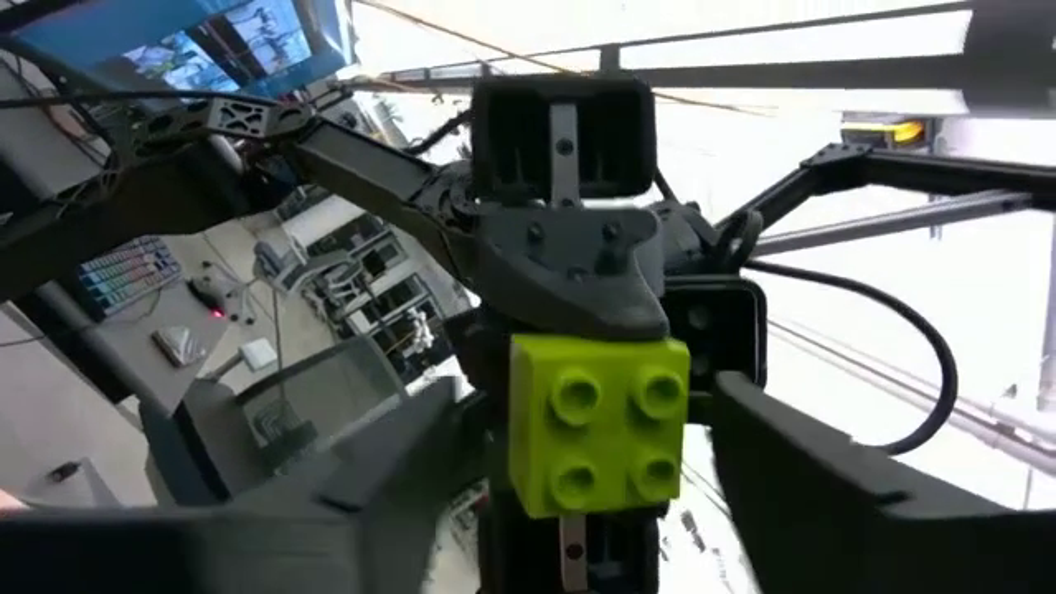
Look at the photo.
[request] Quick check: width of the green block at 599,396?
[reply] 1.3 inches.
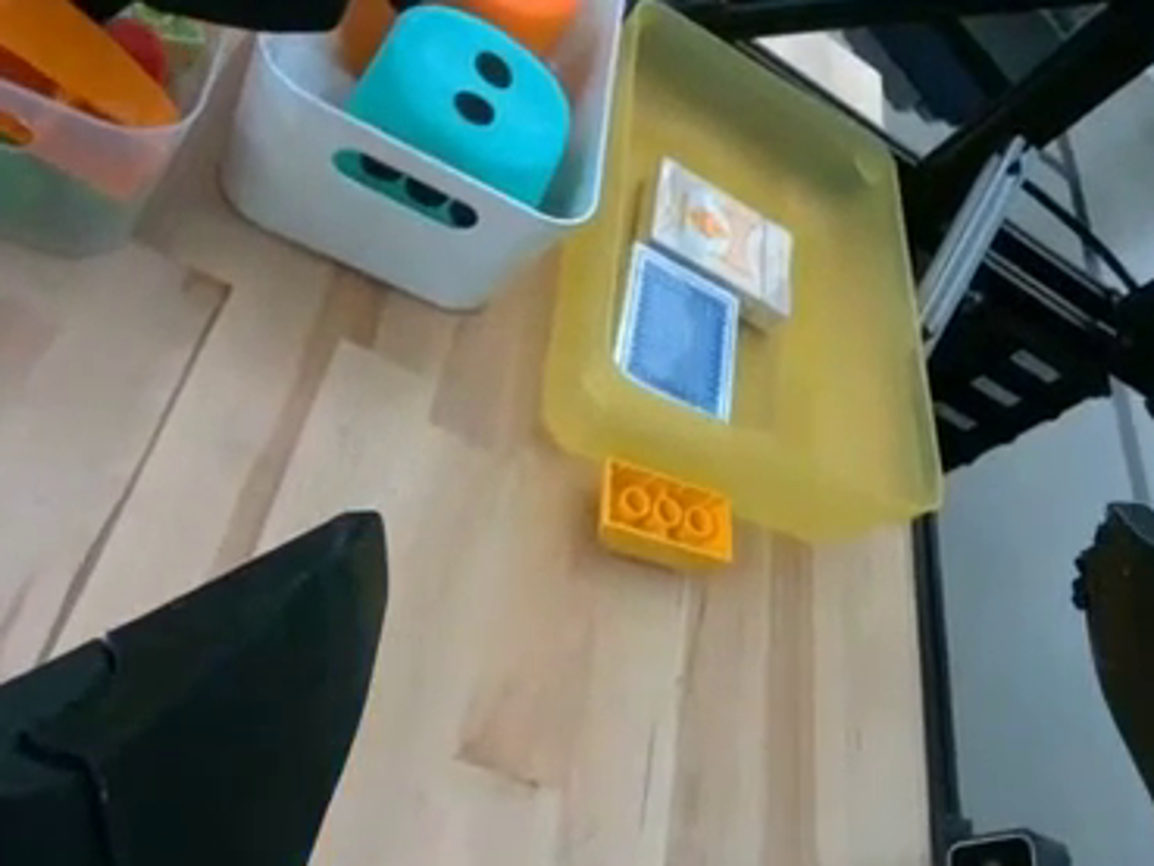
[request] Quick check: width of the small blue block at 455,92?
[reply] 3.1 inches.
